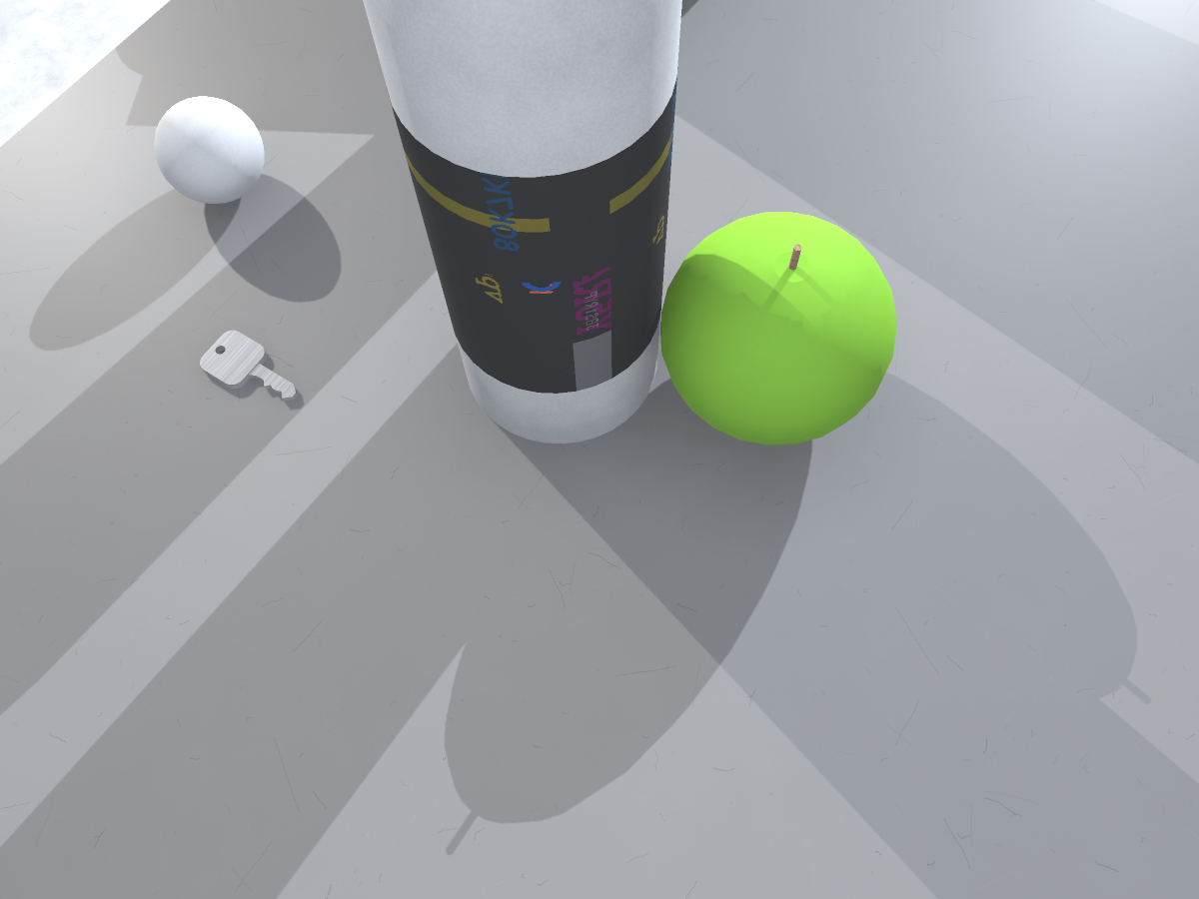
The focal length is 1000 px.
I want to know how far the ball near x=209, y=150 is from the camera.
Answer: 398 mm.
Let me check the distance from the key near x=243, y=365 to the ball near x=209, y=150.
Answer: 87 mm.
Estimate the true distance between the spot at x=75, y=11 and the spot at x=942, y=382.
Answer: 1913 mm.
From the camera's point of view, is the spot at x=75, y=11 or the spot at x=600, y=718 farther away?
Answer: The spot at x=75, y=11.
Quick one: how much further out is the key near x=243, y=365 than the spot at x=826, y=265?
Answer: 70 mm.
